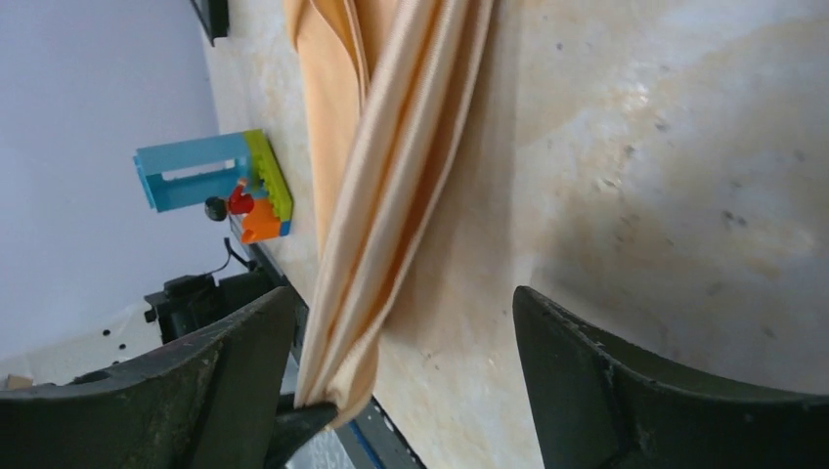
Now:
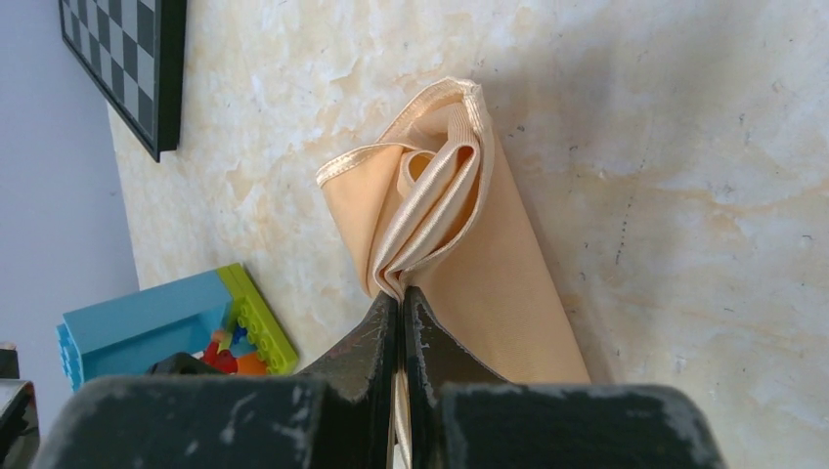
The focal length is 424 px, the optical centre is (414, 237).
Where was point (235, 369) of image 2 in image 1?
[251, 208]
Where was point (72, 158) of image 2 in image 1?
[174, 47]
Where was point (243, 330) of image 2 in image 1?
[263, 181]
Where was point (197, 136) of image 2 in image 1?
[237, 23]
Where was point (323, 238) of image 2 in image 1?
[296, 105]
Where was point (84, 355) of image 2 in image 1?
[148, 178]
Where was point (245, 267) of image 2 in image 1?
[266, 133]
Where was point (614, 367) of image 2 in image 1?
hidden
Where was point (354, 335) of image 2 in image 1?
on the gripper
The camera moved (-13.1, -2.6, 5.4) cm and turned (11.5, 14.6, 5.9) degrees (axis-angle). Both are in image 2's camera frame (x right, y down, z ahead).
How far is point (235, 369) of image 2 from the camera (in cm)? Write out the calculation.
Match in image 1: (251, 208)
Lens distortion: small
Corrected for the turn = (251, 208) rotated by (-11.5, -14.6, -5.9) degrees = (109, 322)
Shift in x = 109 - 235 = -126 px
Pixels from centre = 109 - 414 = -305 px
Depth = (focal length * move right - pixels from centre * move ahead) / shift = (424 * (-13.1) - (-305) * 5.4) / (-126) = (-5554.4 - (-1647)) / (-126) = -3907.4 / (-126) = 31.0 cm
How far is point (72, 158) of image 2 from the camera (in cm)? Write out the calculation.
Match in image 1: (174, 47)
Lens distortion: small
Corrected for the turn = (174, 47) rotated by (-11.5, -14.6, -5.9) degrees = (10, 149)
Shift in x = 10 - 72 = -62 px
Pixels from centre = 10 - 414 = -404 px
Depth = (focal length * move right - pixels from centre * move ahead) / shift = (424 * (-13.1) - (-404) * 5.4) / (-62) = (-5554.4 - (-2181.6)) / (-62) = -3372.8 / (-62) = 54.4 cm
